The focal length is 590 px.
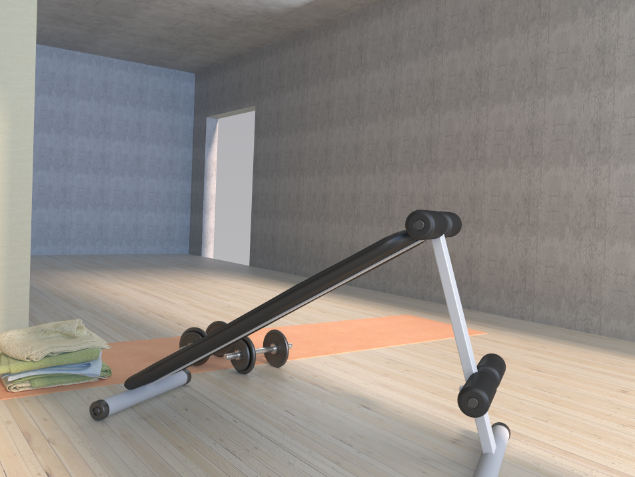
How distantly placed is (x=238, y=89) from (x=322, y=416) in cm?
645

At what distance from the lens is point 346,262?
5.56 feet

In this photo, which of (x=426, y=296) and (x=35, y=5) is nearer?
(x=35, y=5)

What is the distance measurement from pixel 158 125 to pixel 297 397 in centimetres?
720

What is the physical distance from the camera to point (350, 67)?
600cm

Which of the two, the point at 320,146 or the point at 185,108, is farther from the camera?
the point at 185,108

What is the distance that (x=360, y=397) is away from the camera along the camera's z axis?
2.36 metres

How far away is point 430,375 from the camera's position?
2.72m

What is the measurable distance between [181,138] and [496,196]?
574 centimetres

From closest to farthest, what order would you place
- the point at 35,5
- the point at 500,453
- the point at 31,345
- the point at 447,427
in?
the point at 500,453 < the point at 447,427 < the point at 31,345 < the point at 35,5

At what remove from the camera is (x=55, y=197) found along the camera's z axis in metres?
7.98

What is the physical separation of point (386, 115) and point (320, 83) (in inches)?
46.0

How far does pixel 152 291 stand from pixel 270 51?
144 inches

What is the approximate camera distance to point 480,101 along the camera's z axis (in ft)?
15.4

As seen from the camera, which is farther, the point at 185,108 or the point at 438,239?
the point at 185,108

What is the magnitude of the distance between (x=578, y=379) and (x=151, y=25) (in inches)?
232

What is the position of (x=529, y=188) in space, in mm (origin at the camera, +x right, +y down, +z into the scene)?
(1553, -366, 4320)

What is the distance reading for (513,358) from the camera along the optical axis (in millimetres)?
3133

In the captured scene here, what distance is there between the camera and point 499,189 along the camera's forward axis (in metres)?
4.53

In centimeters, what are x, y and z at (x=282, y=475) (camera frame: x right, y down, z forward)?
(-10, 65, 164)

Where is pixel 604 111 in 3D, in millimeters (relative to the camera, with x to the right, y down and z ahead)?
(1885, -833, 3868)

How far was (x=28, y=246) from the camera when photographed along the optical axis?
3.01 meters

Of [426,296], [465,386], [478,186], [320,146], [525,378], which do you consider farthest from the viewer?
[320,146]
